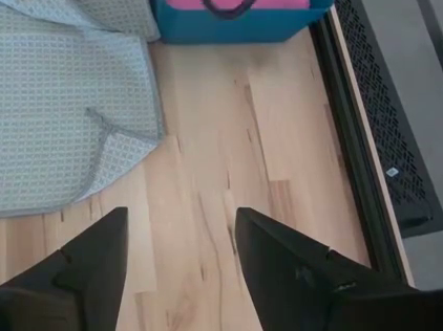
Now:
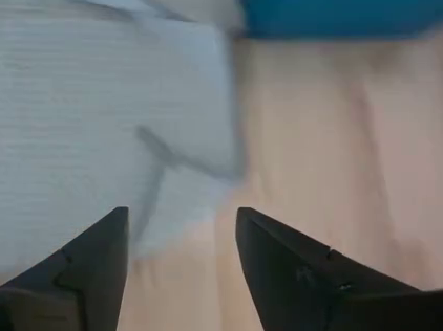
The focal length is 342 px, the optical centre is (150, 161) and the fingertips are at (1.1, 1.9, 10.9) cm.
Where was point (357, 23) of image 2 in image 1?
[236, 33]
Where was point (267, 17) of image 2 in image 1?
[171, 30]
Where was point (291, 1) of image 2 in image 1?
[185, 18]
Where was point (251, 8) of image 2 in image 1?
[159, 24]
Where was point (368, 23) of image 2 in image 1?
[244, 33]
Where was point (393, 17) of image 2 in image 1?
[258, 29]
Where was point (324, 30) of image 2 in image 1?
[215, 39]
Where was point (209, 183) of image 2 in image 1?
[138, 144]
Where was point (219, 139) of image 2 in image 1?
[145, 113]
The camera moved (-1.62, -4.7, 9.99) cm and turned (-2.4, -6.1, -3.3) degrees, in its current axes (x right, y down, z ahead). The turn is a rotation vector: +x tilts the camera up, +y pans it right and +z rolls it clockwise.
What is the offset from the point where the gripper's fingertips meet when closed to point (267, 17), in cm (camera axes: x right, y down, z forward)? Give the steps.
Same point in image 1: (171, 30)
Lens distortion: small
With the camera's turn undone = (171, 30) rotated by (2.4, 6.1, 3.3) degrees = (217, 14)
Shift in x = 217 - 267 = -50 px
Pixels from centre = 217 - 150 = 67 px
Depth = (focal length * move right - pixels from centre * move ahead) / shift = (342 * (-1.62) - 67 * 9.99) / (-50) = (-554.04 - 669.33) / (-50) = -1223.37 / (-50) = 24.5 cm
Right of the camera = (x - centre x) * depth / focal length = (267 - 150) * 24.5 / 342 = 8.4 cm
Down from the camera = (y - centre y) * depth / focal length = (17 - 161) * 24.5 / 342 = -10.3 cm
Offset = (right, down, depth) - fingertips = (8.4, -10.3, 24.5) - (1.1, 1.9, 10.9) = (7.3, -12.2, 13.6) cm
Between the fingers? no
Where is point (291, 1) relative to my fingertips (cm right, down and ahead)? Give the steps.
Same point in image 1: (185, 18)
Lens distortion: small
With the camera's turn undone = (185, 18) rotated by (2.4, 6.1, 3.3) degrees = (232, 1)
Shift in x = 232 - 291 = -59 px
Pixels from centre = 232 - 150 = 82 px
Depth = (focal length * move right - pixels from centre * move ahead) / shift = (342 * (-1.62) - 82 * 9.99) / (-59) = (-554.04 - 819.18) / (-59) = -1373.22 / (-59) = 23.3 cm
Right of the camera ~ 9.6 cm
Down from the camera ~ -11.0 cm
Offset = (right, down, depth) - fingertips = (9.6, -11.0, 23.3) - (1.1, 1.9, 10.9) = (8.5, -12.9, 12.4) cm
Between the fingers? no
